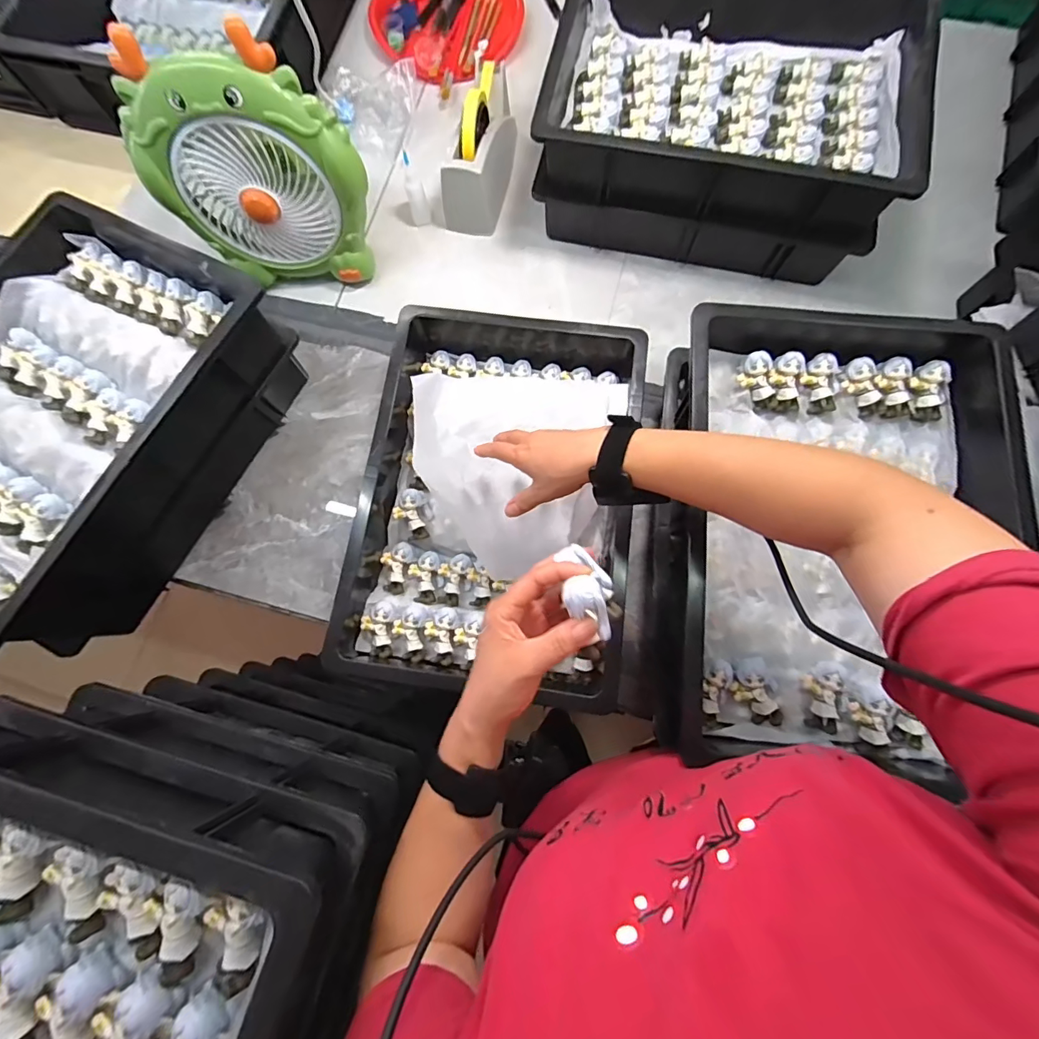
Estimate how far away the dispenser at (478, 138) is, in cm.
66.2
